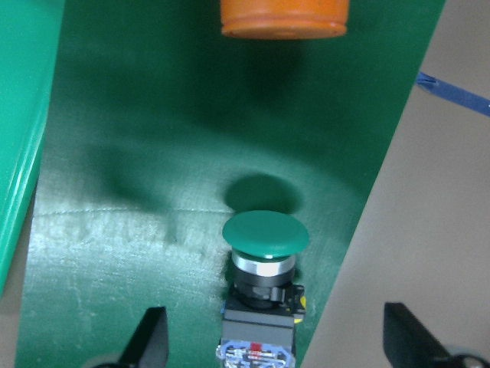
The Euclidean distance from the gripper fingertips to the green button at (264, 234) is 3.6 centimetres.
